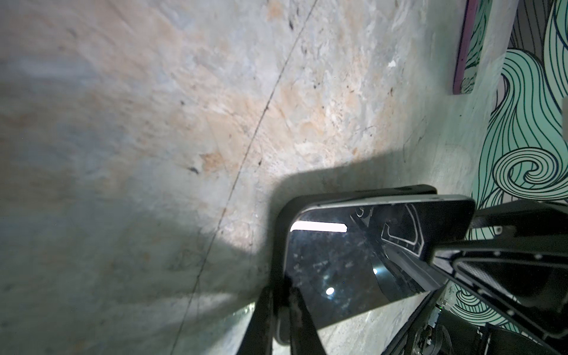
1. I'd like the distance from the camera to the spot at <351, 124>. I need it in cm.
In camera coordinates, the spot at <351, 124> has a depth of 12.0 centimetres.
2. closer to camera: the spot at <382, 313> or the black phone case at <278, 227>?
Comparing how far the spot at <382, 313> and the black phone case at <278, 227> are from the camera, the nearer is the black phone case at <278, 227>.
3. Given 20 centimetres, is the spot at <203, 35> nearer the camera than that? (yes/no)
Yes.
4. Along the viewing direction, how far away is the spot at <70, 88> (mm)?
The camera sees the spot at <70, 88> at a depth of 47 millimetres.
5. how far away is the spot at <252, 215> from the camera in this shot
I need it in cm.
The distance between the lens and the spot at <252, 215> is 8.6 centimetres.
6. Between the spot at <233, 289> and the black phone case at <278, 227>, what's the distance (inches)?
Taking depth into account, the spot at <233, 289> and the black phone case at <278, 227> are 1.2 inches apart.
